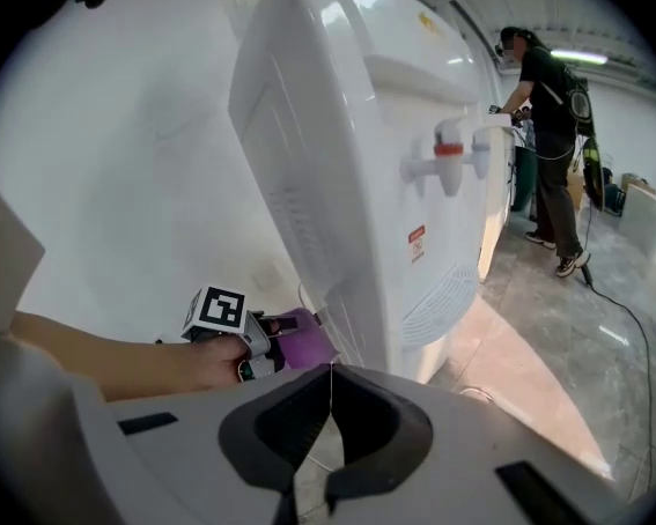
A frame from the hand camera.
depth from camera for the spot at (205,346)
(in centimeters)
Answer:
17.5 centimetres
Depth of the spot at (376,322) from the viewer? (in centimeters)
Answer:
17.6 centimetres
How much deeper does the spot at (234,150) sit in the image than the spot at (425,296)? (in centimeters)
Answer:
20.2 centimetres
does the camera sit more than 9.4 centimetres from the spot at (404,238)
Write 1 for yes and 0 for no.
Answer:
1
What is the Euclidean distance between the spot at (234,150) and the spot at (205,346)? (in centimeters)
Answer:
53.3 centimetres
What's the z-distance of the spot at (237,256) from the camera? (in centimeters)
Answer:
53.8 centimetres
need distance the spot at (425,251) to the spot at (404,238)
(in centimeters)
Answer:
5.5 centimetres
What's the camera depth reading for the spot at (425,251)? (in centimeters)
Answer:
20.9 centimetres
